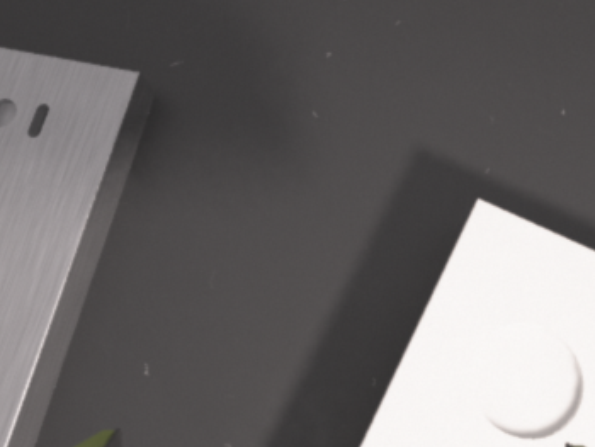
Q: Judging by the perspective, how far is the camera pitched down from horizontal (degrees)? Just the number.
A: 73
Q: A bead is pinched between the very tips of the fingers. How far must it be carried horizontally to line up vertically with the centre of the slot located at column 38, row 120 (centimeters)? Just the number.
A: 20.1
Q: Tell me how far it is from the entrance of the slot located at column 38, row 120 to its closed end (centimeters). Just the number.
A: 0.7
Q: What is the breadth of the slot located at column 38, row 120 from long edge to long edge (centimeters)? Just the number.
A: 0.6
